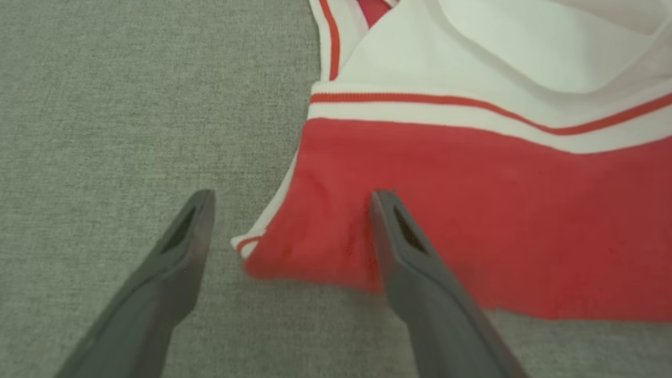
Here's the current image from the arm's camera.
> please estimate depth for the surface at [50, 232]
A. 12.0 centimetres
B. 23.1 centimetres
A
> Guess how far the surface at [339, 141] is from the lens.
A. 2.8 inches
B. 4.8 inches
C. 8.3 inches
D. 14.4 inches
B
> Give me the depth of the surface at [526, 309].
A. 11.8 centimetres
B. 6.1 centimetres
A
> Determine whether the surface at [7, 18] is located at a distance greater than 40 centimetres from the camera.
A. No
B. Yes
A
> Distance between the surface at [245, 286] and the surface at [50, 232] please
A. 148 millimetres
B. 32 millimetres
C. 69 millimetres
C
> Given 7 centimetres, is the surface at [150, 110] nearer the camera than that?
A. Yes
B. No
B
